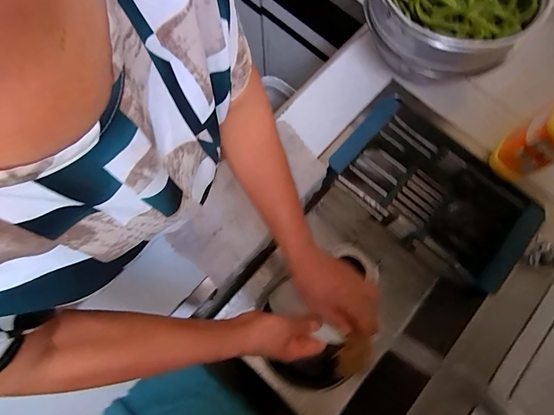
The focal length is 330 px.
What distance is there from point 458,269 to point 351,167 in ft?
0.921

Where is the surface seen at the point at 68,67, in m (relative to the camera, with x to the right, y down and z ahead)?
(-0.102, -0.069, 0.164)

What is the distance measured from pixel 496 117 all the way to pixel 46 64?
747 mm

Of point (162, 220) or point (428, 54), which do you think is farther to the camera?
point (428, 54)

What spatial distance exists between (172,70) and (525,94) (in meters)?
0.687

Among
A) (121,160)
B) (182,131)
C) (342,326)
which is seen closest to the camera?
(121,160)

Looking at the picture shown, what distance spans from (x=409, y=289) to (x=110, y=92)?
0.775m

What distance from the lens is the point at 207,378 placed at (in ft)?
1.704

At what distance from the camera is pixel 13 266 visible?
187mm

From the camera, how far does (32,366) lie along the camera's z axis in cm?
29.9

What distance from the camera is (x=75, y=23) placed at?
161 millimetres

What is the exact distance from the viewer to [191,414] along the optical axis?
1.632 ft

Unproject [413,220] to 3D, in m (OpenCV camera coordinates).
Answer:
(0.277, 0.025, 0.657)

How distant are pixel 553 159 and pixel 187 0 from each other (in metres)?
0.538

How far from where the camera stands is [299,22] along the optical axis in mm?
927

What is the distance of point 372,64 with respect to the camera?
649 millimetres

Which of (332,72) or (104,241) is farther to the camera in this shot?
(332,72)

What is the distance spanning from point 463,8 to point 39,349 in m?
0.686

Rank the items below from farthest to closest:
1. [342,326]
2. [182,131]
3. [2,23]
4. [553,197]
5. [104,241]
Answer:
[553,197], [342,326], [182,131], [104,241], [2,23]

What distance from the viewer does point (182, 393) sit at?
50.7 cm

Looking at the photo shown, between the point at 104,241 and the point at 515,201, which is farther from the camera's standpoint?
the point at 515,201

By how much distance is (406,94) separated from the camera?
662mm

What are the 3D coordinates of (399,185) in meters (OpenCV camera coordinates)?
(0.261, -0.046, 0.688)
